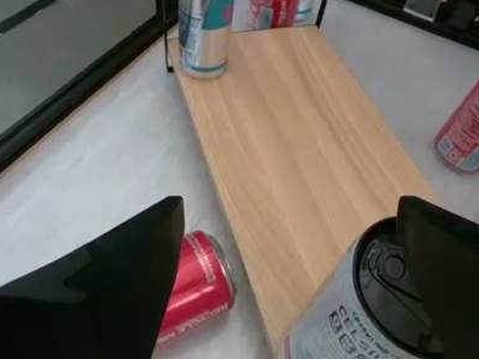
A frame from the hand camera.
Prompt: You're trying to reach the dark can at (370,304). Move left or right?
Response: Should be right.

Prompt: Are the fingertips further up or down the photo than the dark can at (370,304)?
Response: The fingertips are further up in the photo.

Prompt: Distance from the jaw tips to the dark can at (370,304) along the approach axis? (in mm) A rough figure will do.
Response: 16 mm ahead.

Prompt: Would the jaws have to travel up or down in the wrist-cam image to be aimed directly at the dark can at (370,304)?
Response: Move the hand down.

